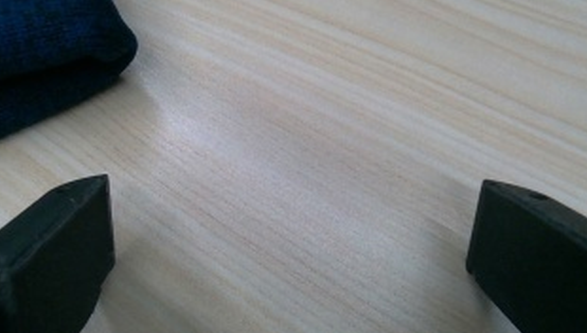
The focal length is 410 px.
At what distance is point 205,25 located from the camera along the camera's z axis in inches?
5.39

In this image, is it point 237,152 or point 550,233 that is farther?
point 237,152

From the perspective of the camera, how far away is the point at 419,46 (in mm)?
142

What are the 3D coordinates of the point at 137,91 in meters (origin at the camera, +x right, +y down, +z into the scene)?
(-0.048, -0.023, 0.122)

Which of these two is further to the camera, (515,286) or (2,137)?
(2,137)

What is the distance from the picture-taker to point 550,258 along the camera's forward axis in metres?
0.07

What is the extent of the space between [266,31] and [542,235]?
0.10 meters

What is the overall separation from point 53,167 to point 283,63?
75 mm

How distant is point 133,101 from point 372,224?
0.08 m

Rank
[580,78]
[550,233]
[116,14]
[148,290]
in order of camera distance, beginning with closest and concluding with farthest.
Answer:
[550,233] < [148,290] < [116,14] < [580,78]

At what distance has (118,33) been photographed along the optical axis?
0.383 ft

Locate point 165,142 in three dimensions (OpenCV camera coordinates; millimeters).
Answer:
(-37, -7, 115)

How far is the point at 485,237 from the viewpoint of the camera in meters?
0.09

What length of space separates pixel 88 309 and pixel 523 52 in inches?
5.88

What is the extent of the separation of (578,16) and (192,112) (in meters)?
0.14

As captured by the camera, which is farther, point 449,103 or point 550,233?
point 449,103

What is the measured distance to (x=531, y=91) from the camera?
13.7cm

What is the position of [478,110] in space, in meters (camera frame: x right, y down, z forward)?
(0.056, -0.017, 0.132)

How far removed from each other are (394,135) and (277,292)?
57 mm

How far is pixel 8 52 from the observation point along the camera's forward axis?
107mm

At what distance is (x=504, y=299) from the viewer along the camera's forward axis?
0.08 m

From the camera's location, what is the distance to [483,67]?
14.0cm

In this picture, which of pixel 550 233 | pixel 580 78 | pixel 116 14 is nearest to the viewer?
pixel 550 233
